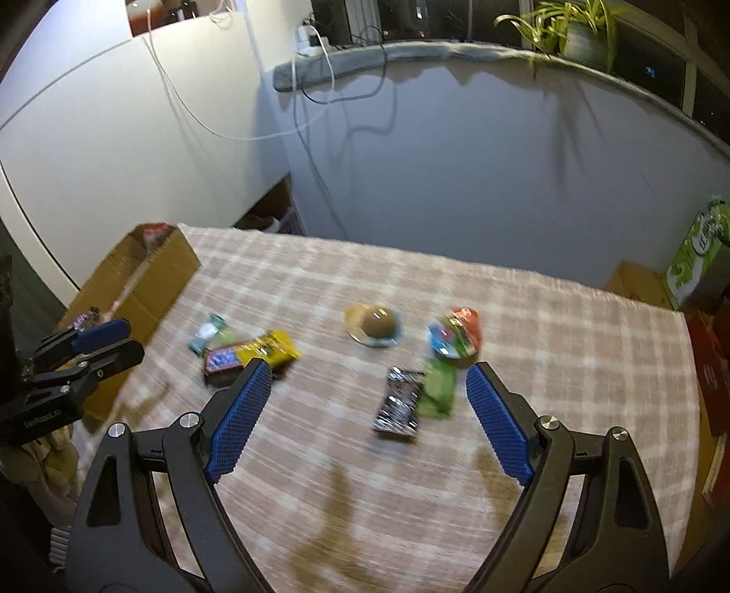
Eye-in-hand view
Operator: camera to the spot at 596,229 distance pls
In mm, please. Tell me briefly.
Robot: The camera is 495 mm from the spot at 596,229.
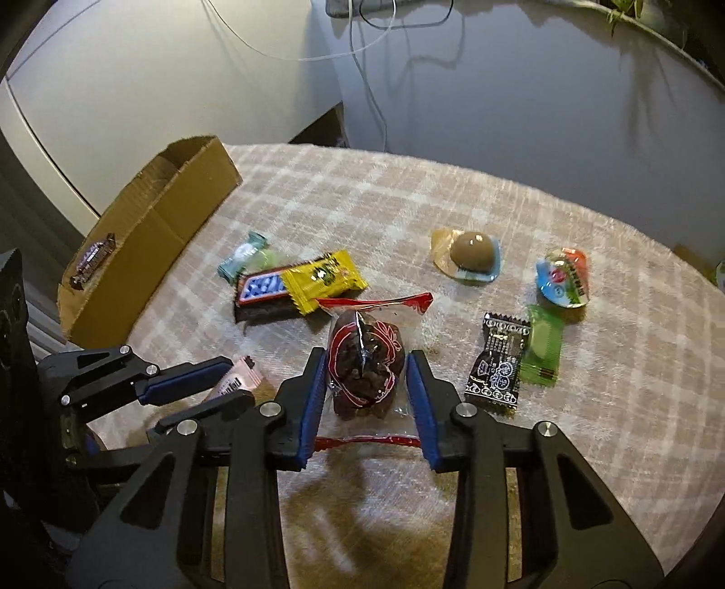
Operator: camera to the spot at 273,89 distance pls
In mm, please. Tell me briefly.
Robot: The camera is 462 mm from the spot at 273,89.
